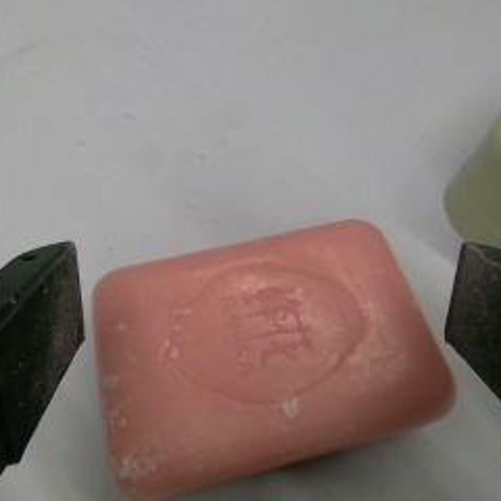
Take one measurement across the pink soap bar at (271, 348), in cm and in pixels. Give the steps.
Real span ≈ 7.2 cm
Opposite edges: (100, 394), (417, 309)
Span in the image = sqrt((417 - 100)^2 + (394 - 309)^2) = 328 px
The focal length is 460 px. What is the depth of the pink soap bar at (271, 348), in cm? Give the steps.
Depth = focal length * real span / span in the image = 460 * 7.2 / 328 = 10.1 cm
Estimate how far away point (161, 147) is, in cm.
17.1
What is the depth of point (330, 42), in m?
0.204
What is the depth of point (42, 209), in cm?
15.7
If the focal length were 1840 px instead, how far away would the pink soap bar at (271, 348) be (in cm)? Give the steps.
Depth = focal length * real span / span in the image = 1840 * 7.2 / 328 = 40.4 cm
